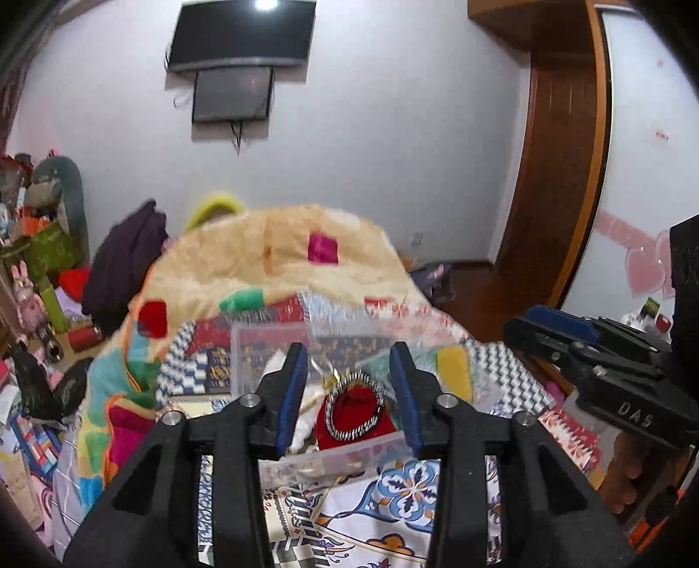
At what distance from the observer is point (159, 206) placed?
1.158 m

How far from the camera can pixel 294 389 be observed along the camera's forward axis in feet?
0.301

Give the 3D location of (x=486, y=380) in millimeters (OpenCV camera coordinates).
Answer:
(148, 106, 250)

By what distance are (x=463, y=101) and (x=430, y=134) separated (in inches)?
15.68

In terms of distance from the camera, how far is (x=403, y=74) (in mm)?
1216

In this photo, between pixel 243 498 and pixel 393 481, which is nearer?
pixel 243 498

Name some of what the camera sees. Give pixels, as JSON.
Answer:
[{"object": "clear plastic bin", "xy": [331, 458]}]

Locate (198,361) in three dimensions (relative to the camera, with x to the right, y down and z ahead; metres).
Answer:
(-0.201, 0.106, 0.305)

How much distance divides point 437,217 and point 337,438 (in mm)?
1824

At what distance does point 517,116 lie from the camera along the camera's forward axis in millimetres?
1573

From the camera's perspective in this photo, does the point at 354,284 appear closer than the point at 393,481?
No

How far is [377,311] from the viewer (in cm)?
58.1

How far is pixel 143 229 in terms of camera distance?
2.054 feet

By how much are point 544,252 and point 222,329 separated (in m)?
2.072

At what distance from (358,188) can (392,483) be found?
4.959 ft

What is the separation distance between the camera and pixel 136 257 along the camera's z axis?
1.823ft

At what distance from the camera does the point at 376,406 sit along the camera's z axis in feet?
0.743
